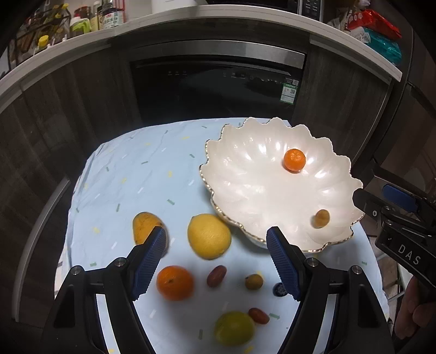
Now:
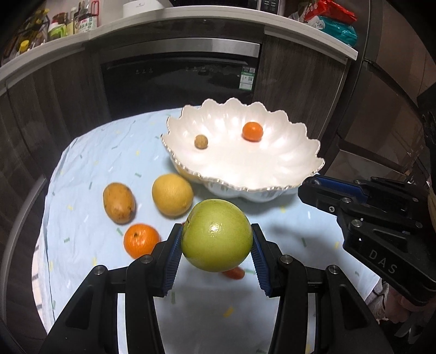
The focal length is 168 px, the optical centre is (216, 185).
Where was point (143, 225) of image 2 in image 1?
[177, 268]
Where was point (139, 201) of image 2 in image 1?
[172, 235]
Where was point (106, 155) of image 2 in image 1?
[135, 172]
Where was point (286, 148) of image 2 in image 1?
[327, 183]
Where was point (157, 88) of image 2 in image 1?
[191, 92]
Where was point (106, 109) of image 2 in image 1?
[136, 109]
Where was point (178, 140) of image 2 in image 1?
[217, 168]
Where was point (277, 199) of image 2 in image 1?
hidden
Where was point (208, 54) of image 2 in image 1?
[248, 60]
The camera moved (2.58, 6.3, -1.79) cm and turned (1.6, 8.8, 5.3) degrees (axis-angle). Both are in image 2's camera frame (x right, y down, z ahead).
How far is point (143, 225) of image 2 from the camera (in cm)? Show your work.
In image 1: (177, 268)
Lens distortion: too large to triangulate
Depth ≈ 18.3 cm
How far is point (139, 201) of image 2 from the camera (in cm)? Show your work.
In image 1: (172, 235)
Lens distortion: too large to triangulate
Depth ≈ 24.1 cm
